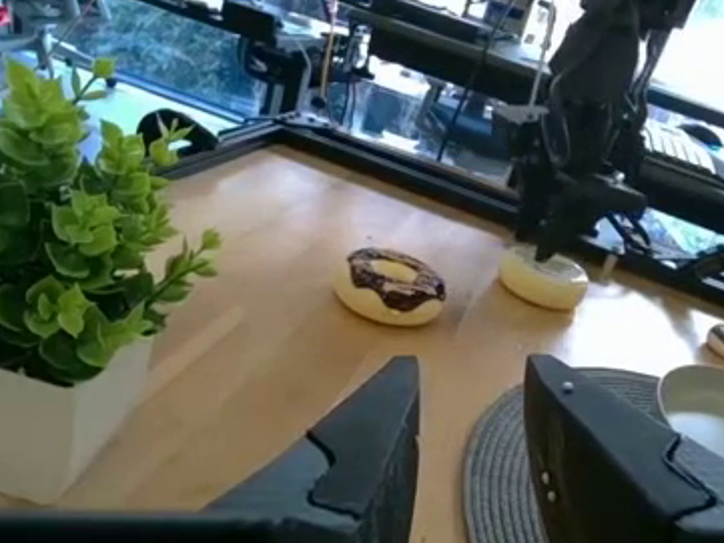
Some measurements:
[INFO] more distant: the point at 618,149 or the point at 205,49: point at 205,49
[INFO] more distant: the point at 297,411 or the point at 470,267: point at 470,267
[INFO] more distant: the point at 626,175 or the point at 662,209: point at 662,209
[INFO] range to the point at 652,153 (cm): 101
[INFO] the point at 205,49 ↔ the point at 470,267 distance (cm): 364
